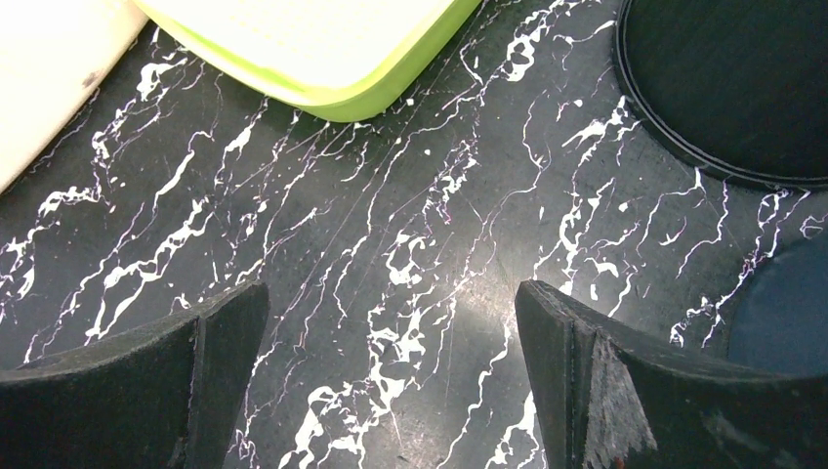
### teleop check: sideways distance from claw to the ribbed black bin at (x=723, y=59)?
191 mm to the right or so.

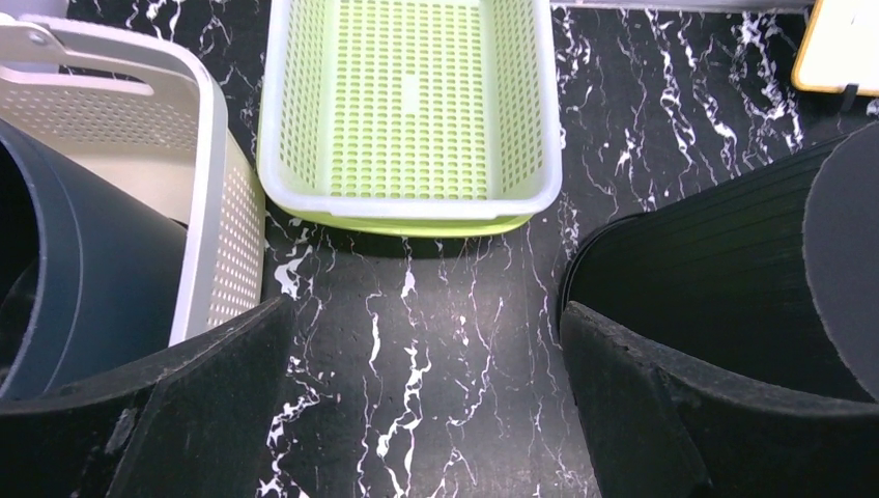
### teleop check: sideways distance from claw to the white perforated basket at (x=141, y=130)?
274 mm to the left or so.

